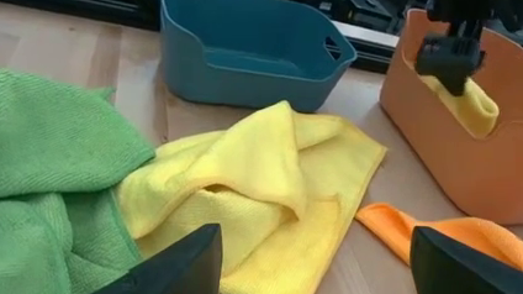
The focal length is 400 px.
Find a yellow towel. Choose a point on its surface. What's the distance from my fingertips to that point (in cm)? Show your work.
Where the fingertips would meet: at (319, 237), depth ~ 10.9 cm
Yellow towel: at (269, 178), depth ~ 28.3 cm
Ahead = object depth - fingertip depth = 28.3 - 10.9 = 17.4 cm
Right of the fingertips ~ -1.8 cm
Down from the fingertips ~ -1.2 cm
Total distance = sqrt(ahead**2 + right**2 + down**2) = sqrt(17.4**2 + (-1.8)**2 + (-1.2)**2) = 17.5 cm
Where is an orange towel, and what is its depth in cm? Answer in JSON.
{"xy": [480, 234], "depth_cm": 32.9}
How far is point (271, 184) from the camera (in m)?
0.278
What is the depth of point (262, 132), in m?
0.320
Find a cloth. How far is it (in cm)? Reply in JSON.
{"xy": [14, 147], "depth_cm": 22.8}
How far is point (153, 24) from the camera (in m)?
0.482
